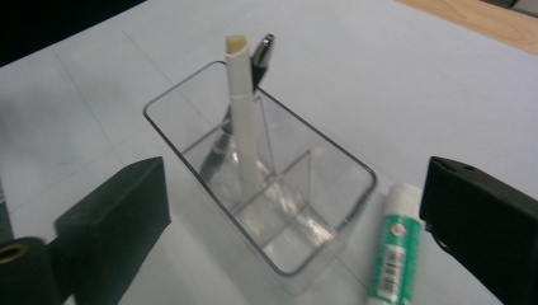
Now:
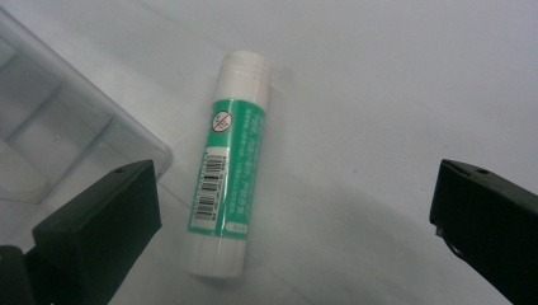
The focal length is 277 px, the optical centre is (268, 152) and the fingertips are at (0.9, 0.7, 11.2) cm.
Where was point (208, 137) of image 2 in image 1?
[387, 237]
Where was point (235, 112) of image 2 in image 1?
[407, 225]
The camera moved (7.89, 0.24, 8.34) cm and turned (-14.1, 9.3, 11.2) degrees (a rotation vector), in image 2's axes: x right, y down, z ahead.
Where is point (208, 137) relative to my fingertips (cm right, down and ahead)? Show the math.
In image 1: (387, 237)
Lens distortion: small
With the camera's turn undone = (387, 237) rotated by (14.1, -9.3, -11.2) degrees = (340, 146)
Shift in x = 340 - 208 = 132 px
Pixels from centre = 340 - 268 = 72 px
Depth = (focal length · move right - pixels from centre · move ahead) / shift = (277 · 7.89 - 72 · 8.34) / 132 = (2185.53 - 600.48) / 132 = 1585.05 / 132 = 12.0 cm
Right of the camera = (x - centre x) · depth / focal length = (208 - 268) · 12.0 / 277 = -2.6 cm
Down from the camera = (y - centre y) · depth / focal length = (137 - 152) · 12.0 / 277 = -0.6 cm
Offset = (right, down, depth) - fingertips = (-2.6, -0.6, 12.0) - (0.9, 0.7, 11.2) = (-3.5, -1.3, 0.8) cm
Between the fingers? maybe
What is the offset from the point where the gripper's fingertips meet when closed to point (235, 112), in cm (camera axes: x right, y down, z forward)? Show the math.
In image 1: (407, 225)
Lens distortion: small
With the camera's turn undone = (407, 225) rotated by (14.1, -9.3, -11.2) degrees = (356, 132)
Shift in x = 356 - 235 = 121 px
Pixels from centre = 356 - 268 = 88 px
Depth = (focal length · move right - pixels from centre · move ahead) / shift = (277 · 7.89 - 88 · 8.34) / 121 = (2185.53 - 733.92) / 121 = 1451.61 / 121 = 12.0 cm
Right of the camera = (x - centre x) · depth / focal length = (235 - 268) · 12.0 / 277 = -1.4 cm
Down from the camera = (y - centre y) · depth / focal length = (112 - 152) · 12.0 / 277 = -1.7 cm
Offset = (right, down, depth) - fingertips = (-1.4, -1.7, 12.0) - (0.9, 0.7, 11.2) = (-2.3, -2.4, 0.8) cm
Between the fingers? no
